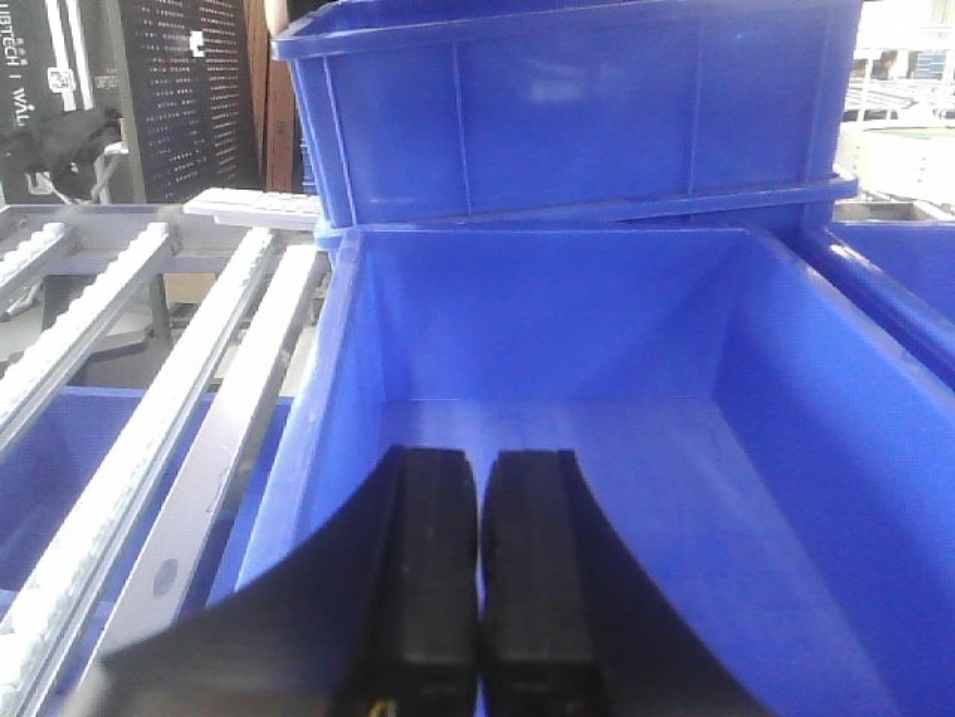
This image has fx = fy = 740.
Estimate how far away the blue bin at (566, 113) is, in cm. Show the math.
Actual size: about 43.0 cm
Endpoints: (302, 113), (840, 113)
Apparent size = 840 - 302 = 538 px
Depth = focal length * actual size / apparent size = 740 * 43.0 / 538 = 59.1 cm
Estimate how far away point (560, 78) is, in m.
0.575
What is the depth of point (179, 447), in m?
0.660
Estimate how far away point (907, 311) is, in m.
0.486
